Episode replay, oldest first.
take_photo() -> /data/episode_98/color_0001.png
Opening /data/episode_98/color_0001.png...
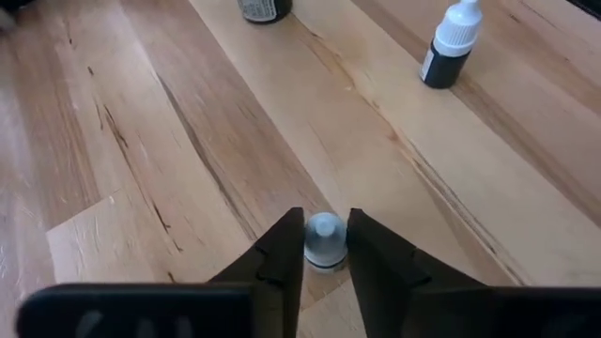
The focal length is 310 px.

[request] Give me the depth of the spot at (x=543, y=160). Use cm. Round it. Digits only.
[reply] 14
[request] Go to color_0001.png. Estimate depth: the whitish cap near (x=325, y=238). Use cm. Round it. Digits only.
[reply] 10
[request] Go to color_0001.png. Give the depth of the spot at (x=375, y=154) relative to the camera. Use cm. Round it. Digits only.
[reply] 15
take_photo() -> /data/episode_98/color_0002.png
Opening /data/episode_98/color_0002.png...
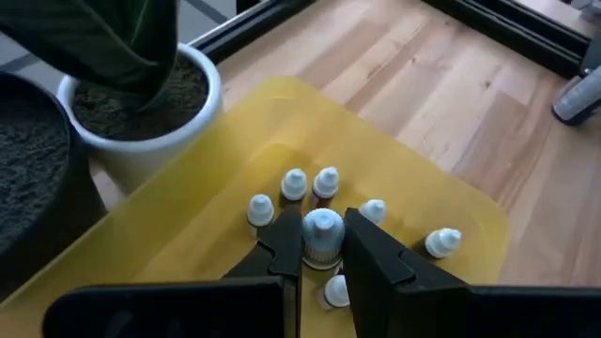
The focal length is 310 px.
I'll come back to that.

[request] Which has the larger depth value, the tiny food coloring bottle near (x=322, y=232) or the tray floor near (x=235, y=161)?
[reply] tray floor
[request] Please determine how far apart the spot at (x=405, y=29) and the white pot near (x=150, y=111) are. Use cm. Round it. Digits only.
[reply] 34
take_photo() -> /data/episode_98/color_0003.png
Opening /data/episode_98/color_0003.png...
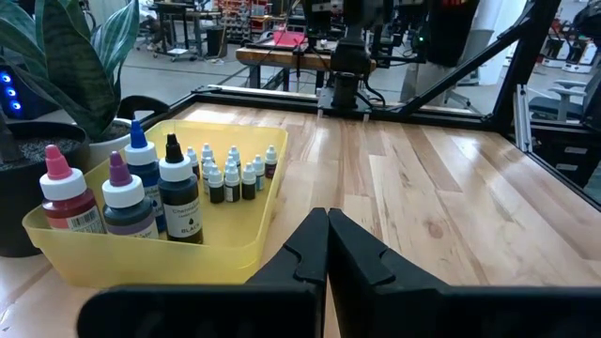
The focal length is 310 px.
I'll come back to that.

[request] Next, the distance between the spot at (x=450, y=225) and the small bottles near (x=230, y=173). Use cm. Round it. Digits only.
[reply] 28
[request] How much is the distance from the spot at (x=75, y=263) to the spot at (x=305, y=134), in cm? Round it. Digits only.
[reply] 44
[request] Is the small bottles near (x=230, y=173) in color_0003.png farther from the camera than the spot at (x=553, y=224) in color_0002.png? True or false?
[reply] True.
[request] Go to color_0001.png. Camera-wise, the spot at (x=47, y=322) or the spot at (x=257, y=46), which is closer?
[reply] spot at (x=47, y=322)
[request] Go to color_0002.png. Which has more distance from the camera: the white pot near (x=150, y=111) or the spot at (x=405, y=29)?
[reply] spot at (x=405, y=29)
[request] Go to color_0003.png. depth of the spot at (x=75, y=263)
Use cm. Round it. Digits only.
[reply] 24
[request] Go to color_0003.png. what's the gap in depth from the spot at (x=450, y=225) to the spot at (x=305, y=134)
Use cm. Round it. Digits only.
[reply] 24
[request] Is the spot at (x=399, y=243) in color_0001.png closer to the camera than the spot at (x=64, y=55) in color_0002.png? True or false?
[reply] True.
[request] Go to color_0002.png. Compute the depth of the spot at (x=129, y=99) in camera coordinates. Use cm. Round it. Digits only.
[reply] 17
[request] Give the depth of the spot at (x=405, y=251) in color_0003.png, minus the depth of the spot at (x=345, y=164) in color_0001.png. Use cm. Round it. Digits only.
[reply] 17
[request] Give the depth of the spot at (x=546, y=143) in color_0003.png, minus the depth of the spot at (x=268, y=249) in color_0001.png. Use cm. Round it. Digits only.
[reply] 63
